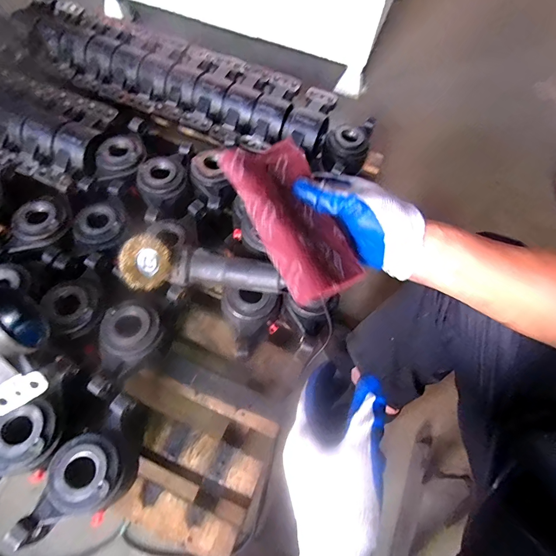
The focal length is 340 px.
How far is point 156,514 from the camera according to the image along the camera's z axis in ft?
1.835

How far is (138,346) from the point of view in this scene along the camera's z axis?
612mm

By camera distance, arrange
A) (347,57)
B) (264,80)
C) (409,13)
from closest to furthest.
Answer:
1. (264,80)
2. (347,57)
3. (409,13)

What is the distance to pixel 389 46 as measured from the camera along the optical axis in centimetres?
151.8

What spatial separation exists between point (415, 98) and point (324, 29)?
1.951 feet

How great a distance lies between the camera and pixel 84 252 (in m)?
0.681

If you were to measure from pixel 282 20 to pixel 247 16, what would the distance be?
125 millimetres

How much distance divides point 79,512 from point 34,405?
17.1cm

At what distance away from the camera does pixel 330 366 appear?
1.185 feet

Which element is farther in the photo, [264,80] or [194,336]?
[264,80]

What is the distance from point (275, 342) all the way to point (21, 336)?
44.7cm

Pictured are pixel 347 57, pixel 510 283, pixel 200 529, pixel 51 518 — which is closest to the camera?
pixel 510 283

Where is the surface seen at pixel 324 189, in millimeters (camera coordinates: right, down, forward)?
(45, -87, 336)

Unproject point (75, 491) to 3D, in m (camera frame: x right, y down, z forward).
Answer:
(-0.291, 0.307, 0.495)

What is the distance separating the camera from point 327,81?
1251 mm

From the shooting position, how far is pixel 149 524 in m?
0.563

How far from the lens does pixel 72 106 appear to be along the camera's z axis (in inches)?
32.92

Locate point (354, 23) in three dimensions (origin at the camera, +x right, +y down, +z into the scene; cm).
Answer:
(23.9, -79.0, 106.9)

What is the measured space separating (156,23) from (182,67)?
0.614 metres

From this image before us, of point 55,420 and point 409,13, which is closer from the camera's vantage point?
point 55,420

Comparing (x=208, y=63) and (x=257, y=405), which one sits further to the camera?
(x=208, y=63)

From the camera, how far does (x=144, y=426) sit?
0.618 metres

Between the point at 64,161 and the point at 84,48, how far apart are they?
1.352ft
